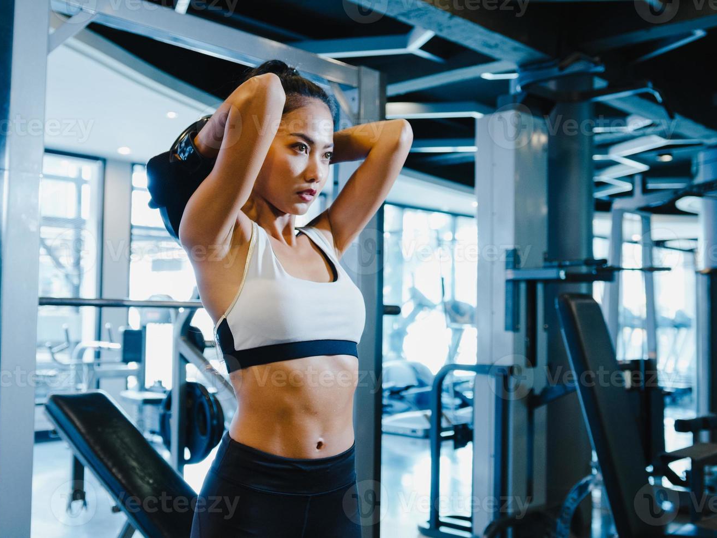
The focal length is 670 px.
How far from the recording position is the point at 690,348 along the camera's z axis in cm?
1320

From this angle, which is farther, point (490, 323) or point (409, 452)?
point (409, 452)

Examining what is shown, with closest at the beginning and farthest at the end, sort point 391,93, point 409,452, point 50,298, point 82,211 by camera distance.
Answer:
point 50,298 → point 391,93 → point 409,452 → point 82,211

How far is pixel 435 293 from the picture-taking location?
33.1 ft

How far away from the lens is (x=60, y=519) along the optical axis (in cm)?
374

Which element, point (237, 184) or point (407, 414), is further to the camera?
point (407, 414)

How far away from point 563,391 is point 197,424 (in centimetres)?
166

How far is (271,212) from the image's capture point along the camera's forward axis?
124 centimetres

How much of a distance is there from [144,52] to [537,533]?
3.76 metres

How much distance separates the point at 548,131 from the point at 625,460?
1856 mm

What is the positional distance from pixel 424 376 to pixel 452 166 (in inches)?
98.8

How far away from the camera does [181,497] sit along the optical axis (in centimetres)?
177

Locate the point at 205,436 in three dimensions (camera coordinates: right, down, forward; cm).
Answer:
(-56, 61, 245)

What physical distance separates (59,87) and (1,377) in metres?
4.23

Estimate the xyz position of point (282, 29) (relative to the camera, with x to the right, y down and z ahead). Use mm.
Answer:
(-431, -1347, 3791)

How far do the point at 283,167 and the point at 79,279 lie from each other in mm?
6779

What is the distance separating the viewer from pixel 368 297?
2.08 meters

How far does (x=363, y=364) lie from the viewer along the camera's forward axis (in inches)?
81.7

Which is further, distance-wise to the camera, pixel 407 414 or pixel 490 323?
pixel 407 414

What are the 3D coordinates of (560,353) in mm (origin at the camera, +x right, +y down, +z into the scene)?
(1034, 434, 3497)

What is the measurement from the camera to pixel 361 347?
2076 millimetres

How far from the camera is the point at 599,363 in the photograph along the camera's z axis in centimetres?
237

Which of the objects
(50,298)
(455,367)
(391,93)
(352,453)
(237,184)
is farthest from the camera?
(391,93)
